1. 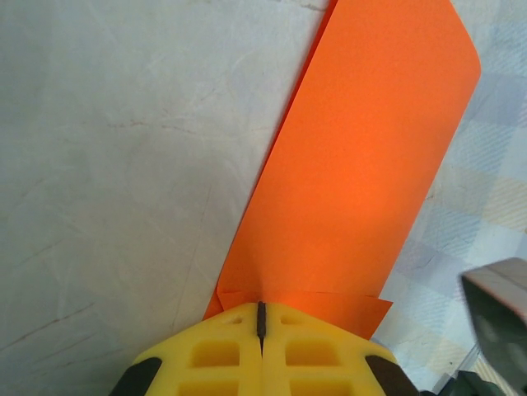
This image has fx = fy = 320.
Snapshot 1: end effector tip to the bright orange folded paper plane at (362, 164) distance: 5.9 centimetres
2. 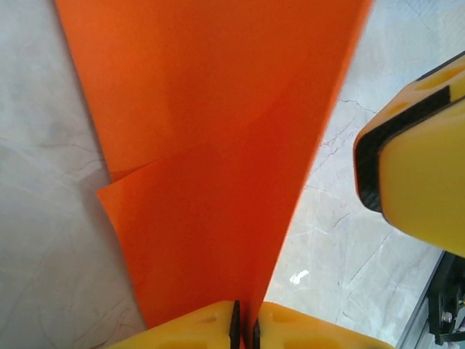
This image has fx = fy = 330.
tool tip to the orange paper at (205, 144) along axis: 2.1 centimetres
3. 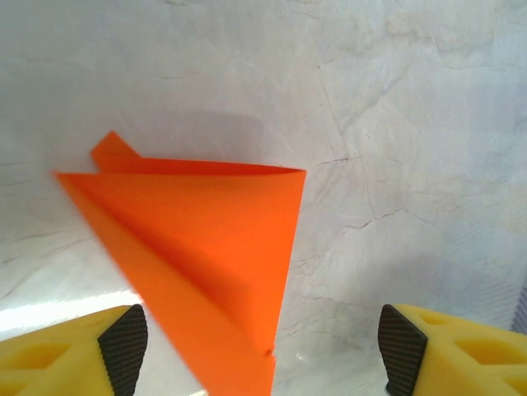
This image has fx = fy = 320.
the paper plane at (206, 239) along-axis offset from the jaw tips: 5.8 centimetres
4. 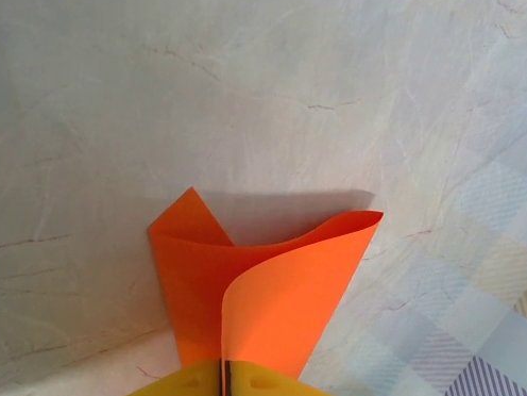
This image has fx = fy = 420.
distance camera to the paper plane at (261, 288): 10.7 centimetres
